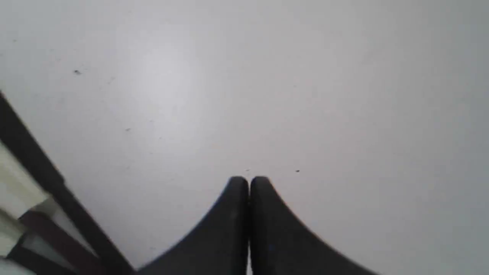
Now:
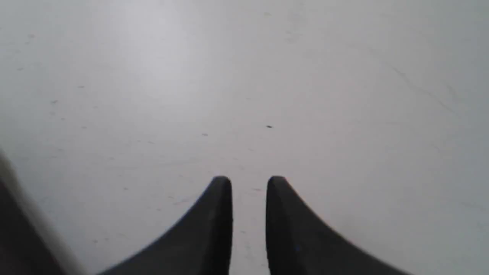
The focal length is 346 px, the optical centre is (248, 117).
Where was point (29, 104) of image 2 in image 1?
[109, 122]
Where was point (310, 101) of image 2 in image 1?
[333, 147]
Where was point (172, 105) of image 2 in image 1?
[224, 137]
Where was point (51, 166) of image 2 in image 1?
[119, 175]
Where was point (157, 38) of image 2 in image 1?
[218, 85]
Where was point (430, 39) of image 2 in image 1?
[424, 112]
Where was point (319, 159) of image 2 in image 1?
[338, 193]
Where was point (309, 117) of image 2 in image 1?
[332, 159]
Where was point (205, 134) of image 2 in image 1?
[249, 163]
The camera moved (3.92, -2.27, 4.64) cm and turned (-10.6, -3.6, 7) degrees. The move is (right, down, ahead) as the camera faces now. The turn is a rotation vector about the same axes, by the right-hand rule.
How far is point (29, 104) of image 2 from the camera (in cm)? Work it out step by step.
Match in image 1: (109, 122)
Lens distortion: small
Without the rotation = (109, 122) rotated by (10.6, 3.6, -7) degrees = (130, 74)
Shift in x = 130 − 29 = 101 px
Pixels from centre = 130 − 248 = -118 px
Depth = (focal length × move right − pixels from centre × move ahead) ÷ shift = (346 × 3.92 − (-118) × 4.64) ÷ 101 = (1356.32 − (-547.52)) ÷ 101 = 1903.84 ÷ 101 = 18.8 cm
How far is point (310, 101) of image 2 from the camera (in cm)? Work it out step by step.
Match in image 1: (333, 147)
Lens distortion: small
Without the rotation = (333, 147) rotated by (10.6, 3.6, -7) degrees = (356, 71)
Shift in x = 356 − 310 = 46 px
Pixels from centre = 356 − 248 = 108 px
Depth = (focal length × move right − pixels from centre × move ahead) ÷ shift = (346 × 3.92 − 108 × 4.64) ÷ 46 = (1356.32 − 501.12) ÷ 46 = 855.2 ÷ 46 = 18.6 cm
